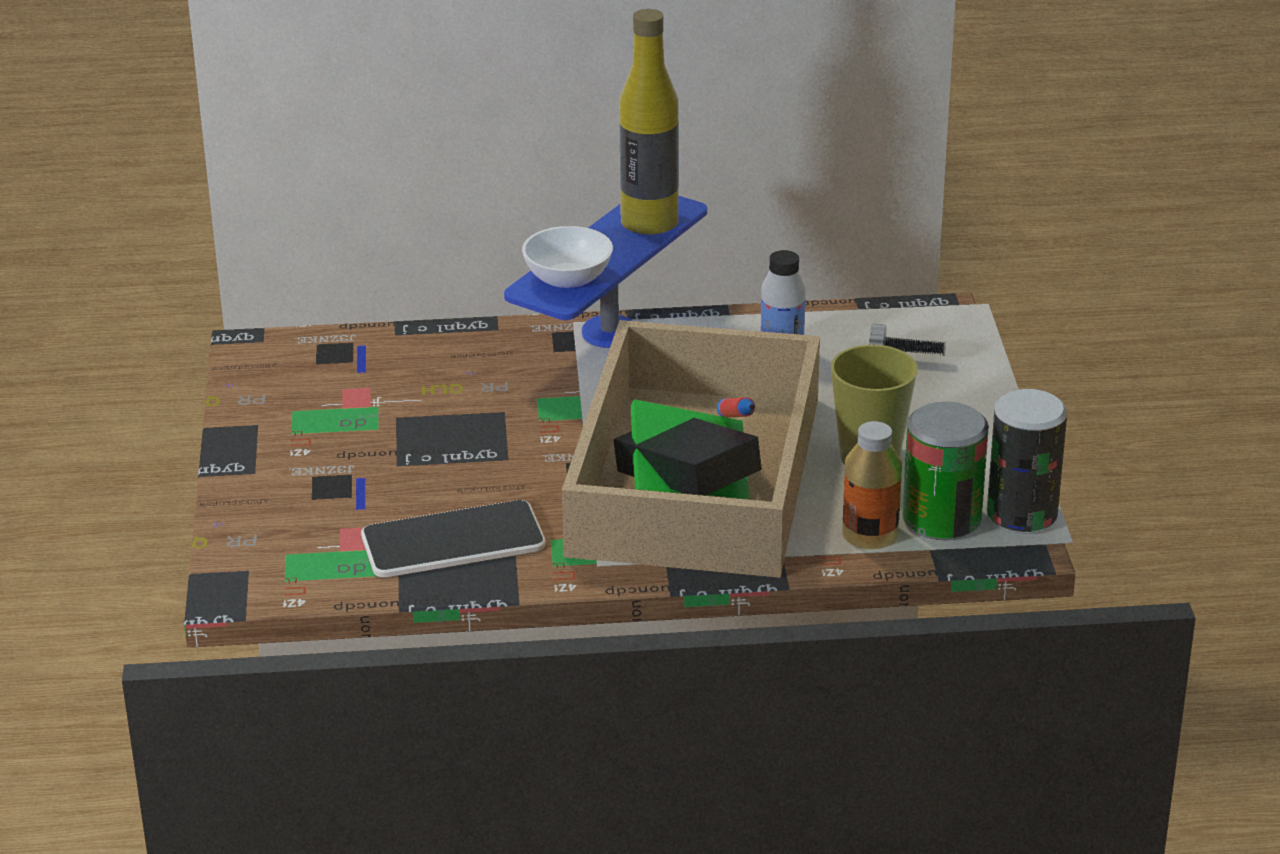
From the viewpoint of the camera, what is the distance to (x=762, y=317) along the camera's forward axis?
8.919ft

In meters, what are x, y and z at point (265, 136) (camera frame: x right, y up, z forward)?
(-0.410, 0.318, 2.933)

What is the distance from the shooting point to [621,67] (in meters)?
2.924

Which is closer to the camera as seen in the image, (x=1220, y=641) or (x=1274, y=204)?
(x=1220, y=641)

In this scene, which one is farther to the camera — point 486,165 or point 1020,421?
point 486,165

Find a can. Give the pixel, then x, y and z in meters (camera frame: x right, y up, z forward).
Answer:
(945, 470), at (0.276, -0.039, 2.428)

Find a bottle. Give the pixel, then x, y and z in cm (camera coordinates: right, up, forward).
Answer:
(649, 134), at (1.0, 29.3, 268.9)

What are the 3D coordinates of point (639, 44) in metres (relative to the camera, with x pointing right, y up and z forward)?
(0.000, 0.379, 2.655)

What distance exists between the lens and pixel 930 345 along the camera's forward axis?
2718 millimetres

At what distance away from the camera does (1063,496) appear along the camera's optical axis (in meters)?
3.660

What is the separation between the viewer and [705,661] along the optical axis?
2058 mm

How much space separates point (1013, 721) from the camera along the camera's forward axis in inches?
83.33

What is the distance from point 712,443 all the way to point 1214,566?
4.134ft

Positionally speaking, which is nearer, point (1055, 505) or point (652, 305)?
point (1055, 505)

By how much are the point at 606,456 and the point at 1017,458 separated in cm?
40.5

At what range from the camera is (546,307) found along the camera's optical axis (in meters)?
2.631

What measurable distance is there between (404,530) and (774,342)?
16.61 inches

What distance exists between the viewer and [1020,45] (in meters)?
4.854

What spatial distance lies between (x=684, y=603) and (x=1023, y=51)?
263.9 cm
